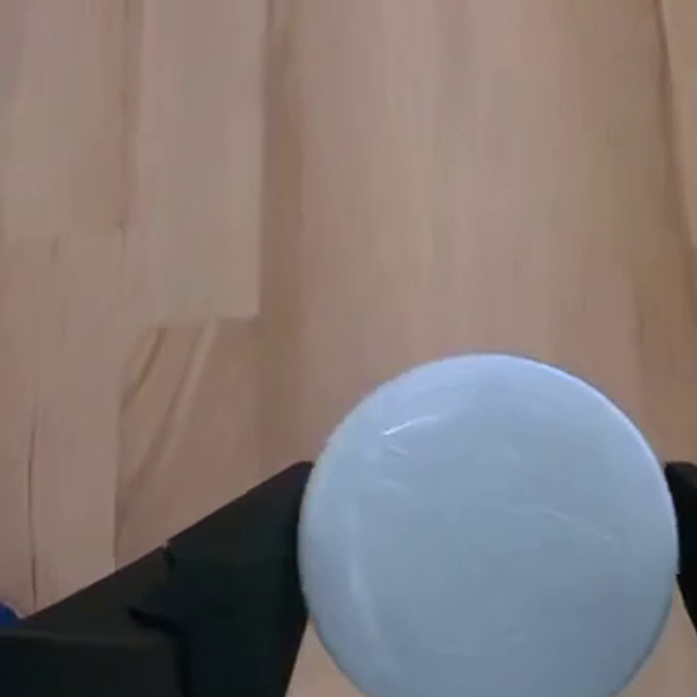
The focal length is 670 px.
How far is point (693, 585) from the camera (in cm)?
9.5
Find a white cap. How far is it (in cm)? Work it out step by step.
Position in the image: (486, 536)
Edge pixels: (300, 545), (675, 545)
Size in pixels = 675 - 300 = 375 px
True size ≈ 4.8 cm
Depth = focal length * true size / size in pixels = 670 * 4.8 / 375 = 8.6 cm
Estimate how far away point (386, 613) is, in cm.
8.4
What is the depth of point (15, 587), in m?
0.205
